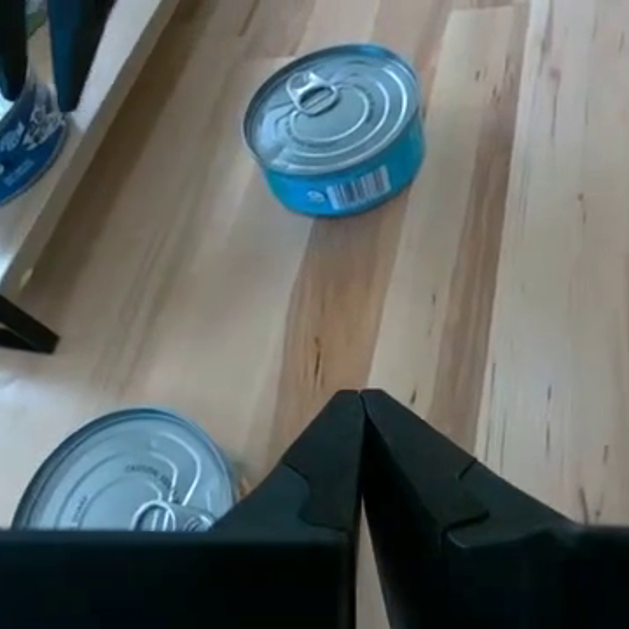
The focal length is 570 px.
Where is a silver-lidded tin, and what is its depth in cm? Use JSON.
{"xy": [137, 474], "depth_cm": 20.1}
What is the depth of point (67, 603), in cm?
3.6
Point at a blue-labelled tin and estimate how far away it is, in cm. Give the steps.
Location: (334, 112)
Edges: (264, 169), (420, 91)
Apparent span = sqrt((420 - 264)^2 + (169 - 91)^2) = 174 px
Physical span: about 7.9 cm
Depth = focal length * physical span / apparent span = 570 * 7.9 / 174 = 25.9 cm
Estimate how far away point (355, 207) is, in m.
0.264
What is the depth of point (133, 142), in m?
0.344
